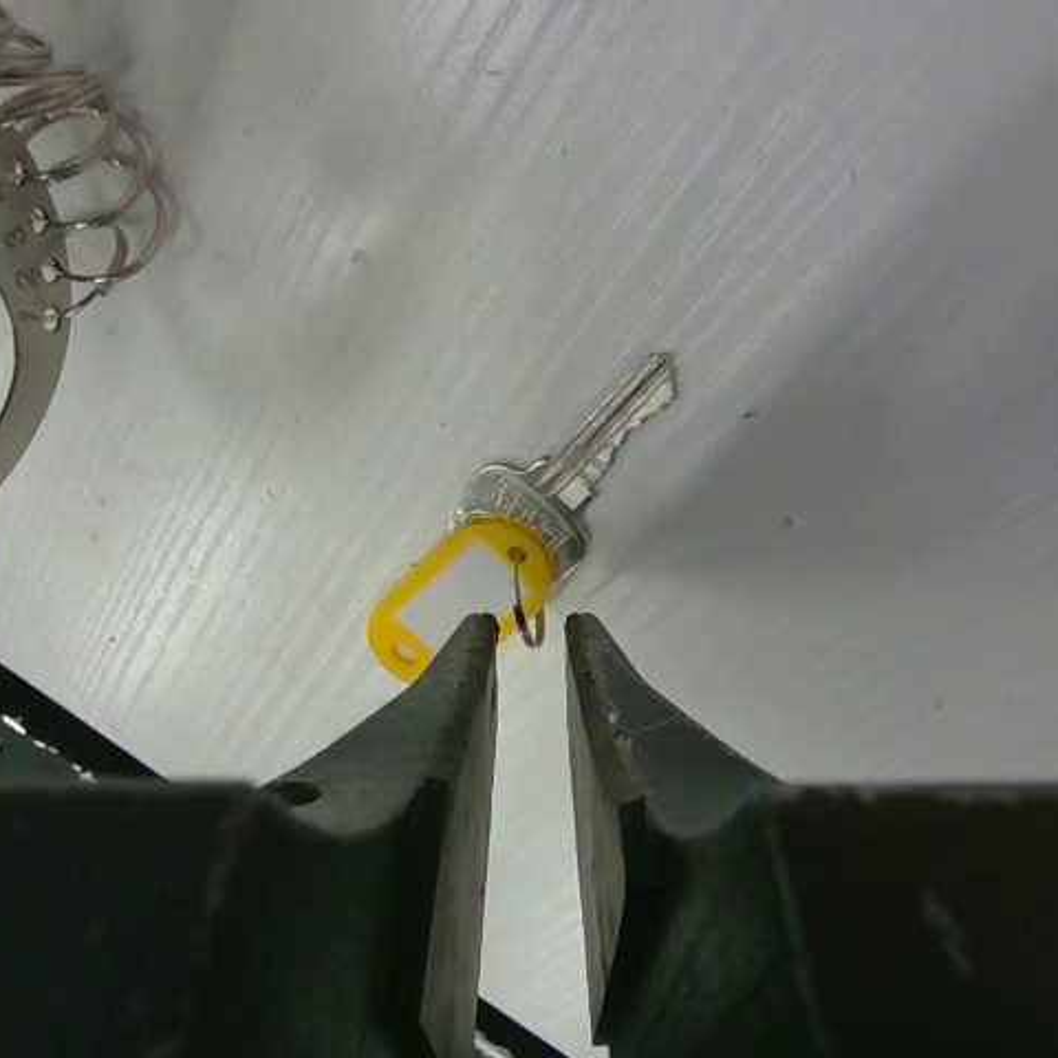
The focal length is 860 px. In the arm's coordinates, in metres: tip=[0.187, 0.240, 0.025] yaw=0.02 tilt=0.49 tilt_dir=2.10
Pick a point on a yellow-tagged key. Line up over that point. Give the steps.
Yellow-tagged key: at (538, 490)
Spot straight below the gripper: (550, 589)
Offset right in the picture ≈ -0.003 m
Offset up in the picture ≈ 0.019 m
Picture right, in the arm's axes = (cos(yaw), sin(yaw)) = (cos(0.02), sin(0.02)) = (1.000, 0.020)
Picture up, in the arm's axes = (-sin(yaw), cos(yaw)) = (-0.020, 1.000)
Move = offset right * picture right + offset up * picture up = -0.003 * (1.000, 0.020) + 0.019 * (-0.020, 1.000) = (-0.003, 0.019) m
New position = tip + move = (0.187, 0.240) + (-0.003, 0.019) = (0.184, 0.259) m
Distance to move = sqrt((-0.003)^2 + 0.019^2) = 0.019 m
Lined up before the move (within 0.02 m)? 0.019 < 0.02, so yes
